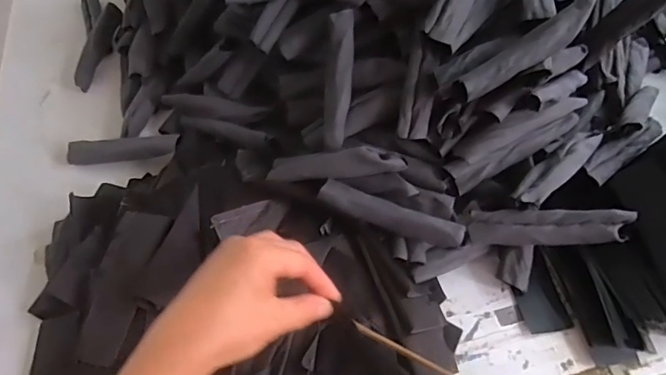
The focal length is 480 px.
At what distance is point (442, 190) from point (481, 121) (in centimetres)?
8.2

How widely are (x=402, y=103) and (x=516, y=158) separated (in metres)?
0.134

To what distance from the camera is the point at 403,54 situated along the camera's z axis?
507 millimetres

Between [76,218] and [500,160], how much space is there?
0.459 metres

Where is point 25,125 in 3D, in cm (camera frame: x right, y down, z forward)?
(-41.4, -8.4, 63.6)

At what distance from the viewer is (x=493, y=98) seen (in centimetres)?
49.2

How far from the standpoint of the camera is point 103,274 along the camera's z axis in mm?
472

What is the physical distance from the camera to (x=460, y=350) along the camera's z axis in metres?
0.473

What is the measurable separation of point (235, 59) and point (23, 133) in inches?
12.11

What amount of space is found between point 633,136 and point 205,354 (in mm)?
496

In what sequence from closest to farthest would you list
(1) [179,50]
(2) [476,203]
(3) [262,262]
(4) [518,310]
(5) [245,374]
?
(3) [262,262]
(5) [245,374]
(4) [518,310]
(2) [476,203]
(1) [179,50]

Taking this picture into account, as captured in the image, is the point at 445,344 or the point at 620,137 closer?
the point at 445,344

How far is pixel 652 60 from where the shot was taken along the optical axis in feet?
2.162

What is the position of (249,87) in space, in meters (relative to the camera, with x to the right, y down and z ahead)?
(-0.101, -0.122, 0.578)

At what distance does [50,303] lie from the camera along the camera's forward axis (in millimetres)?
497

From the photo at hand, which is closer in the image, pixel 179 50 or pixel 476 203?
pixel 476 203

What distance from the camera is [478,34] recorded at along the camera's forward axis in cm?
49.9

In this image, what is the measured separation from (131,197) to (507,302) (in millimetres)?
414

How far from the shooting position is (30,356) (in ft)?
1.568

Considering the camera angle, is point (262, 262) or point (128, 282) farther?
point (128, 282)

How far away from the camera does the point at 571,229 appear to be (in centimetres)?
46.7

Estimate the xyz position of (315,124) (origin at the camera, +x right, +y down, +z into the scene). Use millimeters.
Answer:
(-19, -70, 533)

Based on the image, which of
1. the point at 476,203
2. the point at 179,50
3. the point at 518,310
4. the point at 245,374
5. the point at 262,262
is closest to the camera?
the point at 262,262
